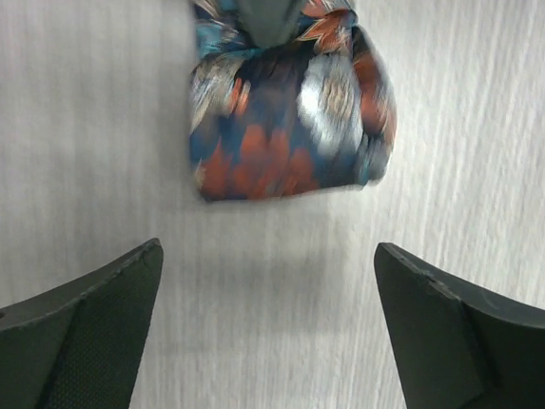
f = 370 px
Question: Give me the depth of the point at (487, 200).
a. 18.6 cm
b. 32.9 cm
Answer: a.

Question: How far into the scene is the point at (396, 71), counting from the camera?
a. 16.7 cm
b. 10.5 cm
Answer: a.

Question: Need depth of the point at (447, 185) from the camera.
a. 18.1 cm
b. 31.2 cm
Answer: a.

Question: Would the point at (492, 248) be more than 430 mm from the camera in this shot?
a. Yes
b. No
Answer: b.

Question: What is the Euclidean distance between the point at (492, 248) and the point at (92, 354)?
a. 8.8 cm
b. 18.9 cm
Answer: b.

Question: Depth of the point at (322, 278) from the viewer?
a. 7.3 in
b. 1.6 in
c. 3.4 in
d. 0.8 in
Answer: a.

